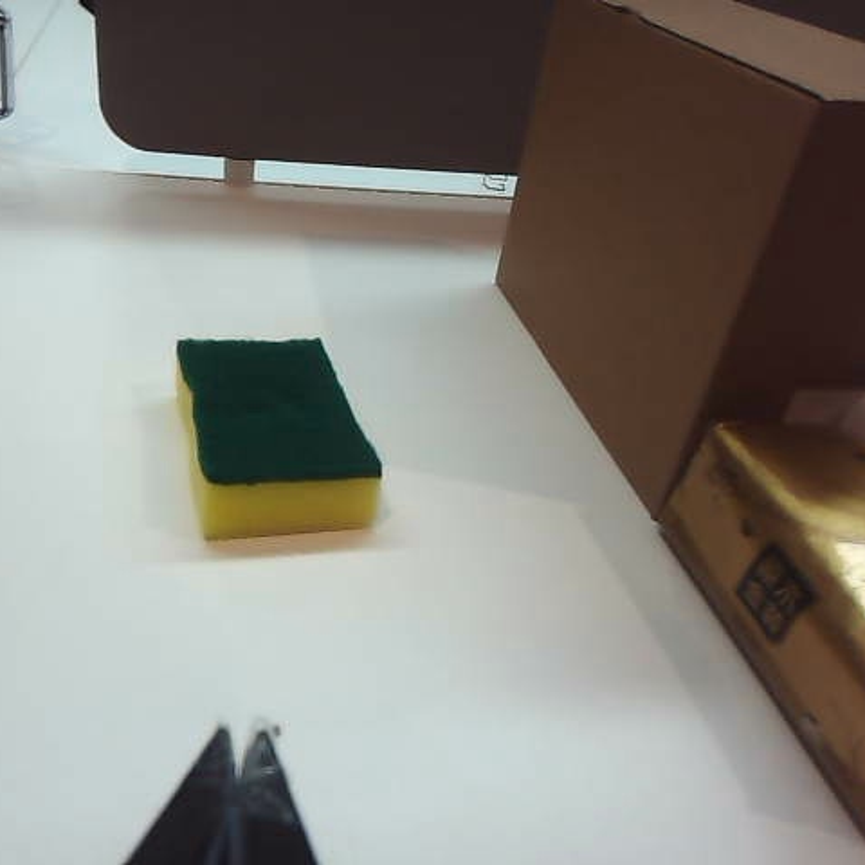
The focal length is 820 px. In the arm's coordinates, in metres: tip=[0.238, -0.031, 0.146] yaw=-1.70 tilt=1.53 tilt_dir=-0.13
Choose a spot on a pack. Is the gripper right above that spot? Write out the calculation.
Pack: at (801, 597)
Spot straight below the gripper: below the picture
Error right in the picture ≈ 0.169 m
Error up in the picture ≈ 0.140 m
Picture right, in the arm's axes = (cos(yaw), sin(yaw)) = (cos(-1.70), sin(-1.70)) = (-0.129, -0.992)
Picture up, in the arm's axes = (-sin(yaw), cos(yaw)) = (0.992, -0.129)
Move = error right · picture right + error up · picture up = 0.169 · (-0.129, -0.992) + 0.140 · (0.992, -0.129) = (0.117, -0.186) m
Target = tip + move = (0.238, -0.031) + (0.117, -0.186) = (0.355, -0.217) m
Length of the move = √(0.117² + (-0.186)²) = 0.220 m
Lined up (within 0.02 m)? 0.220 ≥ 0.02, so no
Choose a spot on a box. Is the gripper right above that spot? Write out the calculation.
Box: at (665, 236)
Spot straight below the gripper: below the picture
Error right in the picture ≈ 0.150 m
Error up in the picture ≈ 0.273 m
Picture right, in the arm's axes = (cos(yaw), sin(yaw)) = (cos(-1.70), sin(-1.70)) = (-0.129, -0.992)
Picture up, in the arm's axes = (-sin(yaw), cos(yaw)) = (0.992, -0.129)
Move = error right · picture right + error up · picture up = 0.150 · (-0.129, -0.992) + 0.273 · (0.992, -0.129) = (0.251, -0.184) m
Target = tip + move = (0.238, -0.031) + (0.251, -0.184) = (0.489, -0.215) m
Length of the move = √(0.251² + (-0.184)²) = 0.311 m
Lined up (within 0.02 m)? 0.311 ≥ 0.02, so no
